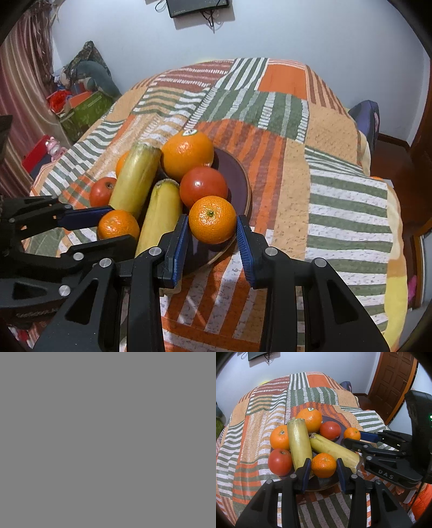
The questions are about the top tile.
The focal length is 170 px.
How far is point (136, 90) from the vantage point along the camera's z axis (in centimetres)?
41.0

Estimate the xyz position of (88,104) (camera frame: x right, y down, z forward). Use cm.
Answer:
(-106.2, -64.8, 103.8)

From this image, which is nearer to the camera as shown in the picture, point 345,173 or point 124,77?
point 345,173

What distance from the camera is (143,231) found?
0.397ft

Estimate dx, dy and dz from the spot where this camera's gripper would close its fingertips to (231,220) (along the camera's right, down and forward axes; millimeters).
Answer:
(12, -10, -23)

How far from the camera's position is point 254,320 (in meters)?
0.095

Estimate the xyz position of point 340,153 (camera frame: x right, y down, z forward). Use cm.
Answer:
(23.0, -4.6, 23.1)

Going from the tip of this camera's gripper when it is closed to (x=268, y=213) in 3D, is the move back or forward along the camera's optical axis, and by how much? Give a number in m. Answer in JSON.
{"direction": "forward", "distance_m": 0.026}

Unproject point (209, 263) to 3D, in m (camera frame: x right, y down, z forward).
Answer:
(-0.001, 0.066, 0.119)

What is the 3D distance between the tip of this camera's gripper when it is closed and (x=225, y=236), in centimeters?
2.6

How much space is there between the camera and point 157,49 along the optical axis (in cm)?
93.1

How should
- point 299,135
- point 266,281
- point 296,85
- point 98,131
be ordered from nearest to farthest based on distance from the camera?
1. point 266,281
2. point 299,135
3. point 296,85
4. point 98,131

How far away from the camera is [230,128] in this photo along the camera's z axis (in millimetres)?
259

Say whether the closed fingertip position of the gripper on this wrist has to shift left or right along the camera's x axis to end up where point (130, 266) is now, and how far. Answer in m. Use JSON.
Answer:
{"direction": "left", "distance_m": 0.041}

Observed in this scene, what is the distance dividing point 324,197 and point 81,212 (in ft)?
0.779

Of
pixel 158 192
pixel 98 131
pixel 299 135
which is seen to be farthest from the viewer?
pixel 98 131

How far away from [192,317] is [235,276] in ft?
0.173

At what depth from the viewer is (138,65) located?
3.431 ft

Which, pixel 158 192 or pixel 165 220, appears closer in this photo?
pixel 165 220

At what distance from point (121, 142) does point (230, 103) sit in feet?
0.765

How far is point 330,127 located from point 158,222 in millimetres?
313

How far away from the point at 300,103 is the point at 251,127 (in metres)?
0.127

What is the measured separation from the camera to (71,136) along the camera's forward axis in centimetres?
115.8

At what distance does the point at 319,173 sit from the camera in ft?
0.552

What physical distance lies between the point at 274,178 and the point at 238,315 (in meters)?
0.148

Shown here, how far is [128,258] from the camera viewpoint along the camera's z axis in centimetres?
10.6

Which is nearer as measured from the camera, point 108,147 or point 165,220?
point 165,220
